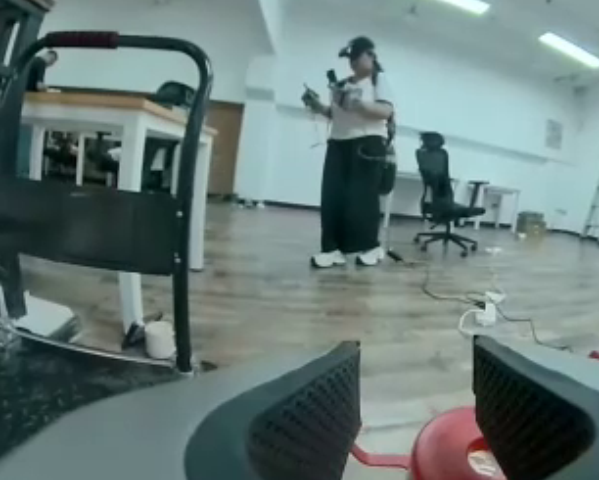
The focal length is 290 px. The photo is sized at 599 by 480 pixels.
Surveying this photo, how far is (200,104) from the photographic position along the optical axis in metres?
0.521

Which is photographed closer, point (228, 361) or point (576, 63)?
point (228, 361)

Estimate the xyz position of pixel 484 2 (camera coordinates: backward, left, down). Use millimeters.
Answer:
(-2528, -2119, -3063)

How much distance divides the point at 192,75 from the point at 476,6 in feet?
12.923

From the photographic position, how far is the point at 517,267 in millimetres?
1819

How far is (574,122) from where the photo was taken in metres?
3.556

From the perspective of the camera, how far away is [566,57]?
10.191 feet

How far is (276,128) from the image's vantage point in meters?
4.005

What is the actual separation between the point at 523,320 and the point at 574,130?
525.6cm

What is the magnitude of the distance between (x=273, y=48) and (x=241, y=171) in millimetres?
1681

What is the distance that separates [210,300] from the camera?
1.339 m

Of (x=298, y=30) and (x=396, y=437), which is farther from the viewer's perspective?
(x=298, y=30)

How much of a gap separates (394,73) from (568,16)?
2.805 meters

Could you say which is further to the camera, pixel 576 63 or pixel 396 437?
pixel 576 63

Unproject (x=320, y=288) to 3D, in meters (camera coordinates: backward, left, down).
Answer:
(-1.481, -0.094, 0.239)

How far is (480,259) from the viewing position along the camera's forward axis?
201.6 centimetres

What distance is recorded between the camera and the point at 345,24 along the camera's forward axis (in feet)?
11.642

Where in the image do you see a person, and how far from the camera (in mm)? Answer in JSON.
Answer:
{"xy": [351, 153], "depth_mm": 1714}
